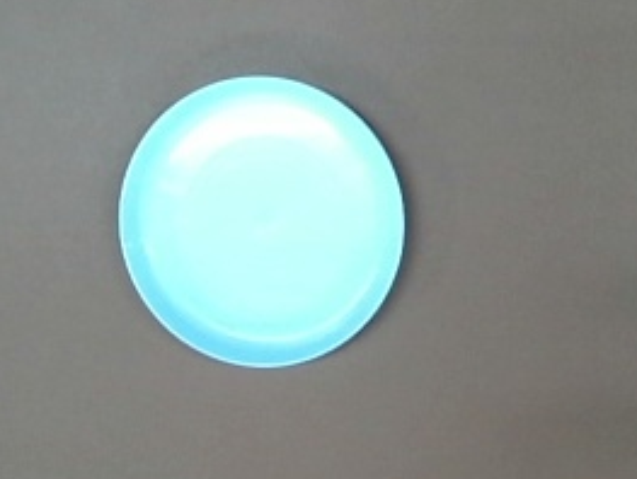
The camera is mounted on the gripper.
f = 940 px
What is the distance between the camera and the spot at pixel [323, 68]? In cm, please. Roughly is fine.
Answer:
61 cm.
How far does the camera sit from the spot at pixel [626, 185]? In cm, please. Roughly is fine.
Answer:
59 cm.
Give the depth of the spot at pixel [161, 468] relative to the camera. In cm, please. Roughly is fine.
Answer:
65 cm.
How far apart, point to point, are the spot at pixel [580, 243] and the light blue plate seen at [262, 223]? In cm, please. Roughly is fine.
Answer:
21 cm.
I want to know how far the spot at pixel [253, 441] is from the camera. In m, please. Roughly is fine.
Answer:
0.64 m.
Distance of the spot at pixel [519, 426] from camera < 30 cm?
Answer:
No.
